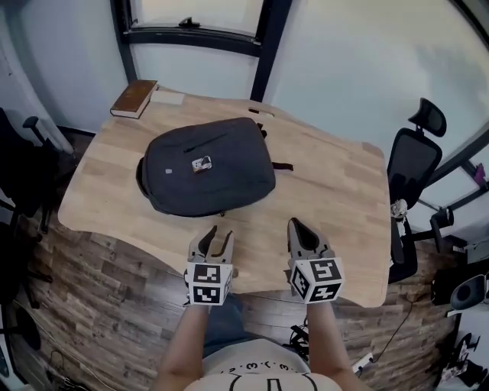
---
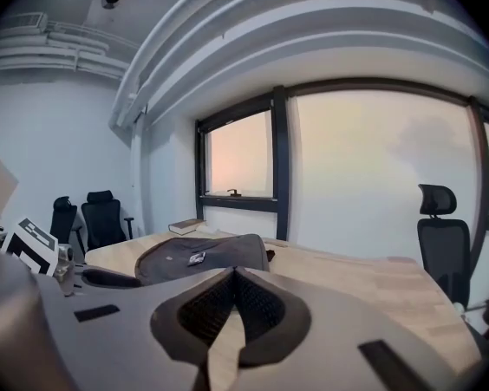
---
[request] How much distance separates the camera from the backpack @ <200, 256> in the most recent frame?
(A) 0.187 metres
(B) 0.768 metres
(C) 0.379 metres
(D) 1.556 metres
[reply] (C)
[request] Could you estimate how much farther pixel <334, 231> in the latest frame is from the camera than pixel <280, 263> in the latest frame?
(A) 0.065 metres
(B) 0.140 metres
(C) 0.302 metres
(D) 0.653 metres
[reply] (C)
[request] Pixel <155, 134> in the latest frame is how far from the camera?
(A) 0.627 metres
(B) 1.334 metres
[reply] (B)
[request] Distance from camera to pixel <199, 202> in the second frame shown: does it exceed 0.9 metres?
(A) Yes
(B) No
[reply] (A)
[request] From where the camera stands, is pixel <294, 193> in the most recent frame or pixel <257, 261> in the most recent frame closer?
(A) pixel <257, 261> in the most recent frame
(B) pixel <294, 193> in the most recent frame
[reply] (A)
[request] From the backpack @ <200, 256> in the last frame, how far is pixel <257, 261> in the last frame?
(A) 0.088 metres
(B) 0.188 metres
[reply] (B)
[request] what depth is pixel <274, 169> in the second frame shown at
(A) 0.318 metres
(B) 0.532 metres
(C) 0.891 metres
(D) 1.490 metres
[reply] (C)
